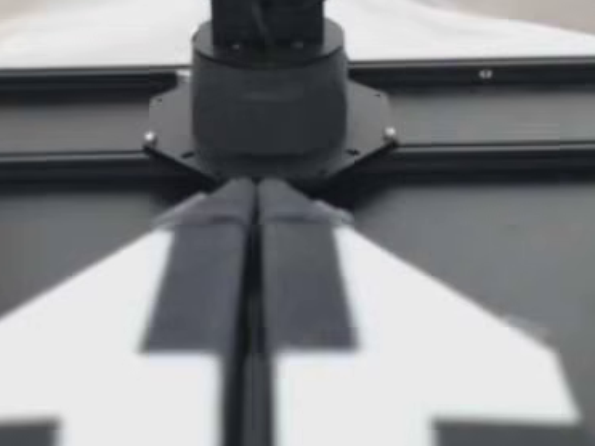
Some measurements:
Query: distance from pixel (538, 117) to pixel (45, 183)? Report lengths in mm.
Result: 432
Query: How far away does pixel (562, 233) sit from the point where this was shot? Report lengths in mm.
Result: 744
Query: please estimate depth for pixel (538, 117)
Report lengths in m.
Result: 0.92
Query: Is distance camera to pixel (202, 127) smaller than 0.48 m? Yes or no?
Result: no
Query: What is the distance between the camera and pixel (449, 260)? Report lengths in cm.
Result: 71
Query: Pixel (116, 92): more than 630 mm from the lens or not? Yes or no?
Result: yes
